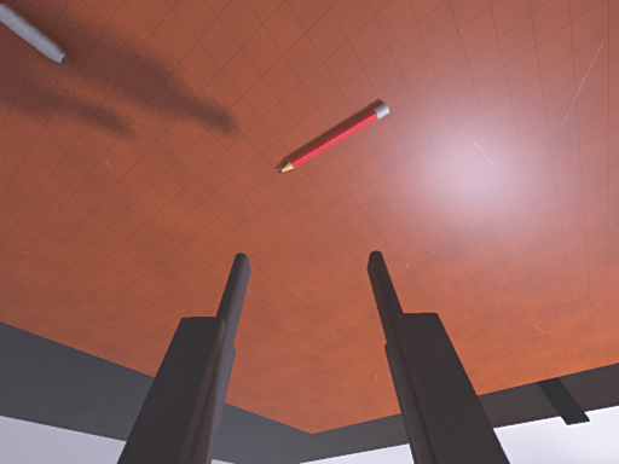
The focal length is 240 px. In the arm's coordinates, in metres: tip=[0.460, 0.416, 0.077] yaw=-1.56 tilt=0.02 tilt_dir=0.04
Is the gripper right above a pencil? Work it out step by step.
Pencil: at (337, 137)
Spot straight below the gripper: (307, 180)
Error right in the picture ≈ 0.027 m
Error up in the picture ≈ 0.045 m
Picture right, in the arm's axes = (cos(yaw), sin(yaw)) = (cos(-1.56), sin(-1.56)) = (0.011, -1.000)
Picture up, in the arm's axes = (-sin(yaw), cos(yaw)) = (1.000, 0.011)
Move = error right × picture right + error up × picture up = 0.027 × (0.011, -1.000) + 0.045 × (1.000, 0.011) = (0.045, -0.027) m
New position = tip + move = (0.460, 0.416) + (0.045, -0.027) = (0.505, 0.389) m
Distance to move = √(0.045² + (-0.027)²) = 0.052 m
Lined up (within 0.02 m)? 0.052 ≥ 0.02, so no
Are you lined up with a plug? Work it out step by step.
Plug: at (32, 34)
Spot straight below the gripper: (307, 180)
Error right in the picture ≈ -0.190 m
Error up in the picture ≈ 0.118 m
Picture right, in the arm's axes = (cos(yaw), sin(yaw)) = (cos(-1.56), sin(-1.56)) = (0.011, -1.000)
Picture up, in the arm's axes = (-sin(yaw), cos(yaw)) = (1.000, 0.011)
Move = error right × picture right + error up × picture up = -0.190 × (0.011, -1.000) + 0.118 × (1.000, 0.011) = (0.116, 0.191) m
New position = tip + move = (0.460, 0.416) + (0.116, 0.191) = (0.576, 0.607) m
Distance to move = √(0.116² + 0.191²) = 0.223 m
Lined up (within 0.02 m)? 0.223 ≥ 0.02, so no
